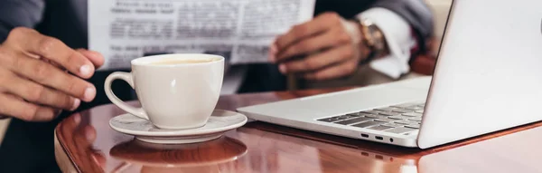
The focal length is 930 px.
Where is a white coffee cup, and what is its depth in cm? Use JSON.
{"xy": [172, 89], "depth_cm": 91.3}
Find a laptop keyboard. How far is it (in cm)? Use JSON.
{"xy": [384, 119], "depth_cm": 97.6}
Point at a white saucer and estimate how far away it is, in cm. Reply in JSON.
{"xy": [178, 135], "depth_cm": 91.1}
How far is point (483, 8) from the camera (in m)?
0.824
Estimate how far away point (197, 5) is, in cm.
143.7
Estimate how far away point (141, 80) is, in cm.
92.4
